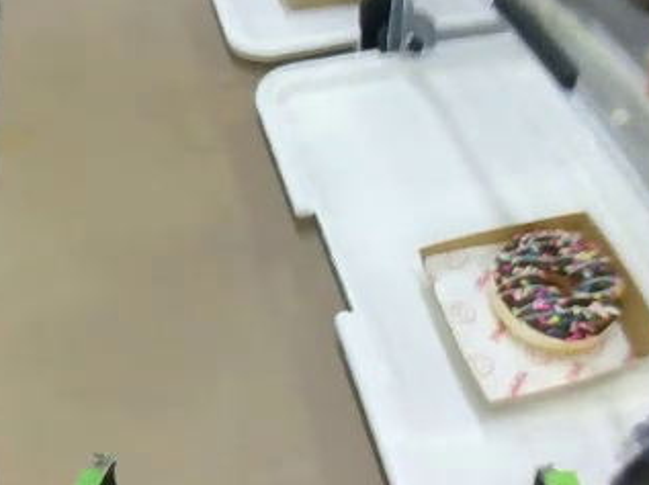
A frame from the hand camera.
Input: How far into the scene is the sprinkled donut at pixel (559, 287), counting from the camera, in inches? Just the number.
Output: 18.8
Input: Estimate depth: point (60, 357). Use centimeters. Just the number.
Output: 48.3
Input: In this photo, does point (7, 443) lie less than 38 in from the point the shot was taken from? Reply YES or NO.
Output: YES
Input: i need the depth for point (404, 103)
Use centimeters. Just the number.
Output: 62.5
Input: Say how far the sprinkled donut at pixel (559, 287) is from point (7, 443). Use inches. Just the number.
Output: 14.8
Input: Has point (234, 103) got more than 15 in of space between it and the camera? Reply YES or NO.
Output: YES
